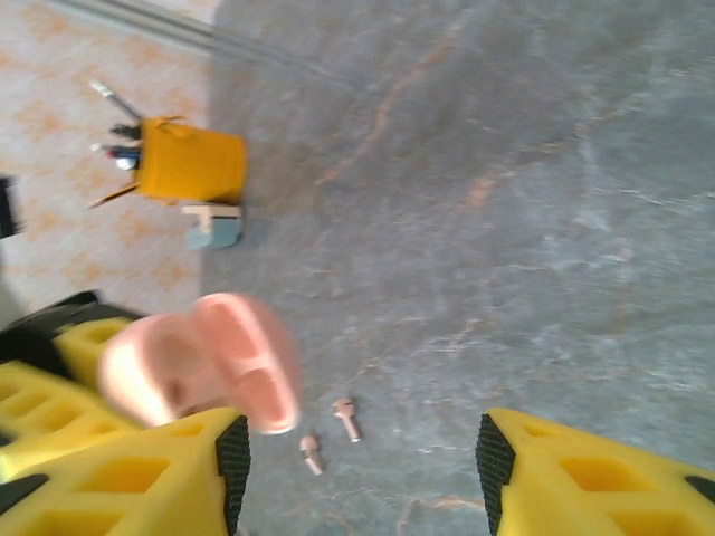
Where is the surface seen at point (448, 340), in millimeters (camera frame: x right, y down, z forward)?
(51, 45, 258)

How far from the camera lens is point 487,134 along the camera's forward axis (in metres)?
0.240

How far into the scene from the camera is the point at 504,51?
0.762ft

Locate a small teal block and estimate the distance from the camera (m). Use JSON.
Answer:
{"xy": [215, 223], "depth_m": 0.519}

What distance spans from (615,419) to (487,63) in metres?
0.191

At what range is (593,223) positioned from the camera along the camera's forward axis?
19.1 centimetres

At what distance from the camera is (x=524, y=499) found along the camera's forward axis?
0.226 ft

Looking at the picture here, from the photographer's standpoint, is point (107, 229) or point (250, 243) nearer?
point (250, 243)

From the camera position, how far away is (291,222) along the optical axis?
17.01 inches

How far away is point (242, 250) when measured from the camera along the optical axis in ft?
1.761

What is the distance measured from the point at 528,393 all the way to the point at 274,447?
1.027 feet

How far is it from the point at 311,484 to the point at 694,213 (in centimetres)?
35.0

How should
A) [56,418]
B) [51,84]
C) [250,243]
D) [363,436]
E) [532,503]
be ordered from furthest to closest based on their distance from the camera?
1. [51,84]
2. [250,243]
3. [363,436]
4. [56,418]
5. [532,503]

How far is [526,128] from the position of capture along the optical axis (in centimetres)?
22.0

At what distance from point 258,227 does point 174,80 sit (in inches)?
15.76

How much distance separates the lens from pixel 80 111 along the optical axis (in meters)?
0.651

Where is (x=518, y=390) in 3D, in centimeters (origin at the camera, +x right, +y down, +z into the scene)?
(7.9, 6.3, 21.8)

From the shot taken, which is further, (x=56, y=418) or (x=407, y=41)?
(x=407, y=41)
